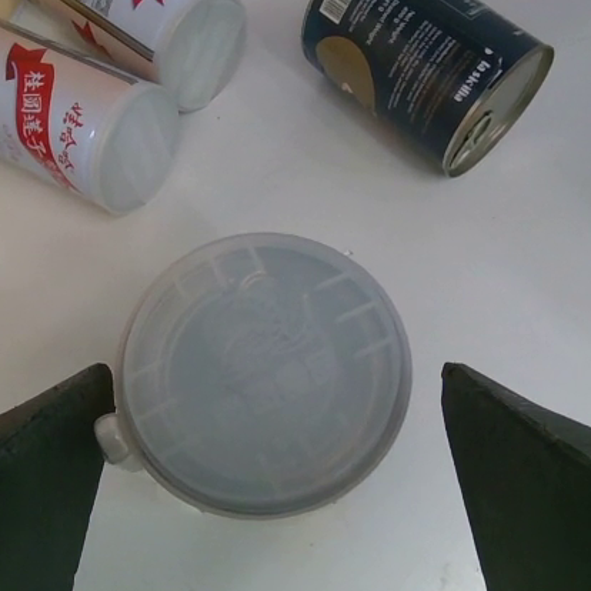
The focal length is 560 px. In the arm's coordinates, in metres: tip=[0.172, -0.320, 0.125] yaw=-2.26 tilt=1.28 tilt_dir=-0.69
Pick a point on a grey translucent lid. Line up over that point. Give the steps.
Grey translucent lid: pixel (266, 379)
Spot straight below the gripper: (275, 381)
Error right in the picture: about -0.001 m
Error up in the picture: about -0.008 m
Picture right, in the arm's axes = (cos(yaw), sin(yaw)) = (cos(-2.26), sin(-2.26)) = (-0.636, -0.772)
Picture up, in the arm's axes = (-sin(yaw), cos(yaw)) = (0.772, -0.636)
Move = error right * picture right + error up * picture up = -0.001 * (-0.636, -0.772) + (-0.008) * (0.772, -0.636) = (-0.006, 0.006) m
Target = tip + move = (0.172, -0.320) + (-0.006, 0.006) = (0.166, -0.314) m
Length of the move = sqrt((-0.006)^2 + 0.006^2) = 0.008 m
Already lined up (within 0.02 m)? 0.008 < 0.02, so yes
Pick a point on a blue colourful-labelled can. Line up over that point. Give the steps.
Blue colourful-labelled can: pixel (427, 57)
Spot straight below the gripper: (275, 381)
Error right in the picture: about 0.071 m
Error up in the picture: about 0.167 m
Picture right, in the arm's axes = (cos(yaw), sin(yaw)) = (cos(-2.26), sin(-2.26)) = (-0.636, -0.772)
Picture up, in the arm's axes = (-sin(yaw), cos(yaw)) = (0.772, -0.636)
Move = error right * picture right + error up * picture up = 0.071 * (-0.636, -0.772) + 0.167 * (0.772, -0.636) = (0.084, -0.161) m
Target = tip + move = (0.172, -0.320) + (0.084, -0.161) = (0.256, -0.481) m
Length of the move = sqrt(0.084^2 + (-0.161)^2) = 0.182 m
Already lined up (within 0.02 m)? 0.182 >= 0.02, so no
